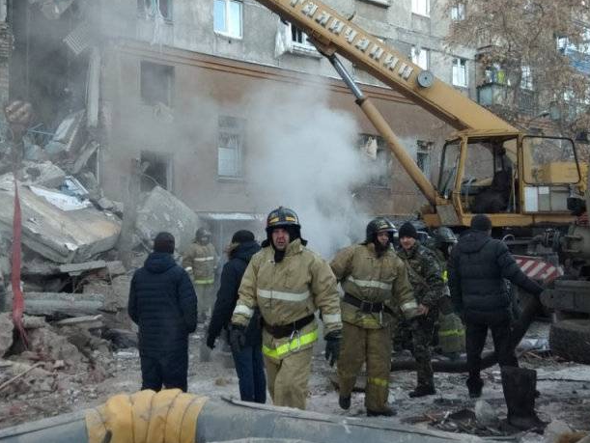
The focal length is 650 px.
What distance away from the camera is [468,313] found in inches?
237

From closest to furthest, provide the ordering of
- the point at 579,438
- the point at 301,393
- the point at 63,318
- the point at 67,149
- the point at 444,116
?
the point at 579,438, the point at 301,393, the point at 63,318, the point at 444,116, the point at 67,149

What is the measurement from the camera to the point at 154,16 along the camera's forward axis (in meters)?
16.3

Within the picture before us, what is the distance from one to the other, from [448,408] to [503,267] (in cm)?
135

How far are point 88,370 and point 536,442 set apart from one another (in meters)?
4.75

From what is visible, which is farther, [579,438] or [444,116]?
[444,116]

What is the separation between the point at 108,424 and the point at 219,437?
0.55 metres

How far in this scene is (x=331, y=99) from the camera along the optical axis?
1991 cm

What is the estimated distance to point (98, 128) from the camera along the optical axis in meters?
15.4

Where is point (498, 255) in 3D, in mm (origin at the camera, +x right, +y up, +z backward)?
(1838, -303, -5927)

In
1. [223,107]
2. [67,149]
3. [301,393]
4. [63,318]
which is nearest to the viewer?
[301,393]

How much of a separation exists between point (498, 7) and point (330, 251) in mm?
7671

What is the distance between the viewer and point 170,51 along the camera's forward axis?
16625 millimetres

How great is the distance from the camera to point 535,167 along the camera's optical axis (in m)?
9.81

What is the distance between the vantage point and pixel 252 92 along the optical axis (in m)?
18.2

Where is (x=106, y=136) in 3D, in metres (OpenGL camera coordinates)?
(-4.54, 2.05, -15.45)

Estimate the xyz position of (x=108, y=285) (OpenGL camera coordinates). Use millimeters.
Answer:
(-2902, -991, -10045)

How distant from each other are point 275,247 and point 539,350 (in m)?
5.00

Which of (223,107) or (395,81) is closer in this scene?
(395,81)

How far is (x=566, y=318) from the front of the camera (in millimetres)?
5784

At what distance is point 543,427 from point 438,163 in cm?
591

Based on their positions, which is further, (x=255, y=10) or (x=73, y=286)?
(x=255, y=10)

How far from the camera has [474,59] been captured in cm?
2323
